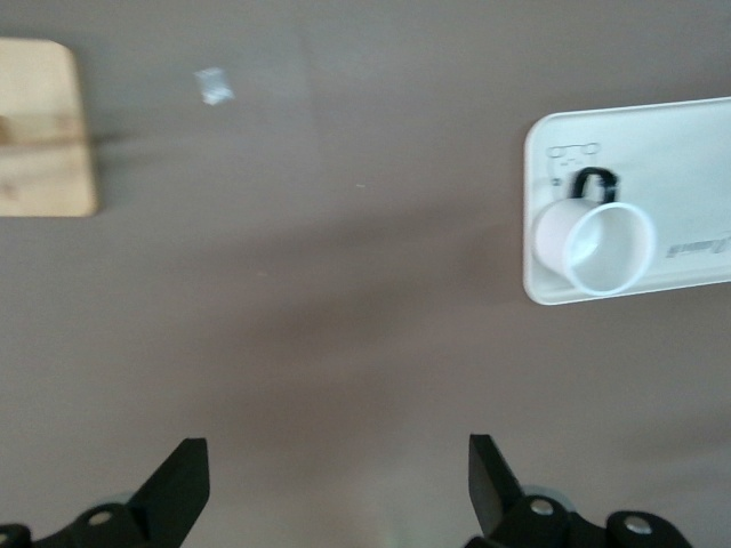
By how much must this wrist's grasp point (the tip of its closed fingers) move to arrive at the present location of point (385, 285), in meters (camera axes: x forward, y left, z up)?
(0.347, -0.029, 0.054)

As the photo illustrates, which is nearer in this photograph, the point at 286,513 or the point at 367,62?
the point at 367,62

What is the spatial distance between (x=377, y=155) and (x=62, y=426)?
0.48 meters

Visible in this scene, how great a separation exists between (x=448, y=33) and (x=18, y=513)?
743mm

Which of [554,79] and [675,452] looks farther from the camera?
[675,452]

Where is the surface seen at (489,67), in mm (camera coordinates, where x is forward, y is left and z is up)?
(458, -125, 220)

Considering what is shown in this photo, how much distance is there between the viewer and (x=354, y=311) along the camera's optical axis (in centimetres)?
51.6

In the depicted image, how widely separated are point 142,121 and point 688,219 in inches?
24.65

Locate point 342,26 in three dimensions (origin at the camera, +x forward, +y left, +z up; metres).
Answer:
(0.432, 0.027, 0.248)

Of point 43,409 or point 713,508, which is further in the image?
point 713,508

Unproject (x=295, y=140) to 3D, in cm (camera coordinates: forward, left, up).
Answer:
(45.7, 7.6, 14.3)

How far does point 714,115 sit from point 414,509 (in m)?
0.61

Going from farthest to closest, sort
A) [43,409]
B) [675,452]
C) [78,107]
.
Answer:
[675,452] → [43,409] → [78,107]

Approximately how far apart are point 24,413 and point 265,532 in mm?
328

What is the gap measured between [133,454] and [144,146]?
14.34 inches

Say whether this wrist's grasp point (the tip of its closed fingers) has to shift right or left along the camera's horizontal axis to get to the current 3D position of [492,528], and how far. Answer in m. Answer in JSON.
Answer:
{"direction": "right", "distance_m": 0.043}

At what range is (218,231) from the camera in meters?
0.47

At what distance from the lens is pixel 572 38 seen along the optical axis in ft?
1.51

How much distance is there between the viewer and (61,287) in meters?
0.47

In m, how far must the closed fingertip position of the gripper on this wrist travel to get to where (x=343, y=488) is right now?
0.47

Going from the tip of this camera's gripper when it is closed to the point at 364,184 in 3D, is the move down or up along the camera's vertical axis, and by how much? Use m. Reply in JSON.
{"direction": "up", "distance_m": 0.164}

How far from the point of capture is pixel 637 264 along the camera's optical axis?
17.78 inches

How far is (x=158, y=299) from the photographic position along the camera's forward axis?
1.593 ft

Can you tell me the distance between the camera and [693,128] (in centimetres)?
50.1

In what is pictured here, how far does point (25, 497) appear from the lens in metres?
0.53

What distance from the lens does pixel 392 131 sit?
0.47 m

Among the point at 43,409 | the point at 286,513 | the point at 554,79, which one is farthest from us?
the point at 286,513
